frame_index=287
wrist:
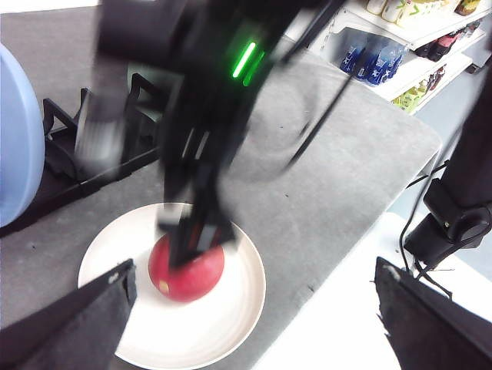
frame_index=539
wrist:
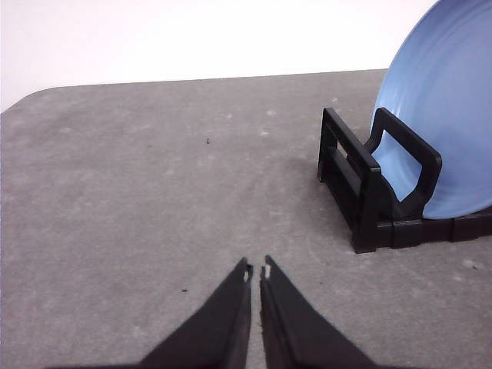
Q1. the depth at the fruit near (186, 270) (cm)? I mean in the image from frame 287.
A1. 34.6 cm

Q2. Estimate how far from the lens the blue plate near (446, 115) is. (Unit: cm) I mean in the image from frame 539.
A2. 31.5 cm

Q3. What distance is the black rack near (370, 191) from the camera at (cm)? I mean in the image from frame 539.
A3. 25.5 cm

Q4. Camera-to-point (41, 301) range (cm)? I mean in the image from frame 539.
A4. 25.5 cm

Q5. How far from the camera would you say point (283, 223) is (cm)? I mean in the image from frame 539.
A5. 32.0 cm

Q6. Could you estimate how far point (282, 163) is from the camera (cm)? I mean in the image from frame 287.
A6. 62.0 cm

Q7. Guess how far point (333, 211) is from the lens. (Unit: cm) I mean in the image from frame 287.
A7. 57.1 cm

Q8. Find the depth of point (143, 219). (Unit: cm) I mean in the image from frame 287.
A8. 43.8 cm

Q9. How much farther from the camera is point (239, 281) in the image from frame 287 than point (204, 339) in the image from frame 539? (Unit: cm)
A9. 35.0 cm

